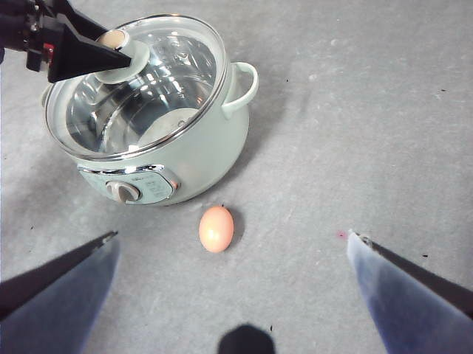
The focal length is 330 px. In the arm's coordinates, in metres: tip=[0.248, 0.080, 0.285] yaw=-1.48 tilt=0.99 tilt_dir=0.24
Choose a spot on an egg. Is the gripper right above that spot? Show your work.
Egg: pixel (216, 228)
Spot straight below the gripper: (292, 342)
Gap right in the picture: about -0.079 m
Gap up in the picture: about 0.119 m
Picture right, in the arm's axes = (cos(yaw), sin(yaw)) = (cos(-1.48), sin(-1.48)) = (0.091, -0.996)
Picture up, in the arm's axes = (-sin(yaw), cos(yaw)) = (0.996, 0.091)
Move = gap right * picture right + gap up * picture up = -0.079 * (0.091, -0.996) + 0.119 * (0.996, 0.091) = (0.111, 0.090) m
Goal = tip + move = (0.248, 0.080) + (0.111, 0.090) = (0.359, 0.170) m
Distance to move = sqrt(0.111^2 + 0.090^2) = 0.143 m
Lined up (within 0.02 m)? 0.143 >= 0.02, so no
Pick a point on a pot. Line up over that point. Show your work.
Pot: pixel (215, 147)
Spot straight below the gripper: (292, 342)
Gap right in the picture: about -0.071 m
Gap up in the picture: about 0.200 m
Picture right, in the arm's axes = (cos(yaw), sin(yaw)) = (cos(-1.48), sin(-1.48)) = (0.091, -0.996)
Picture up, in the arm's axes = (-sin(yaw), cos(yaw)) = (0.996, 0.091)
Move = gap right * picture right + gap up * picture up = -0.071 * (0.091, -0.996) + 0.200 * (0.996, 0.091) = (0.193, 0.089) m
Goal = tip + move = (0.248, 0.080) + (0.193, 0.089) = (0.441, 0.169) m
Distance to move = sqrt(0.193^2 + 0.089^2) = 0.213 m
Lined up before the move (within 0.02 m)? 0.213 >= 0.02, so no
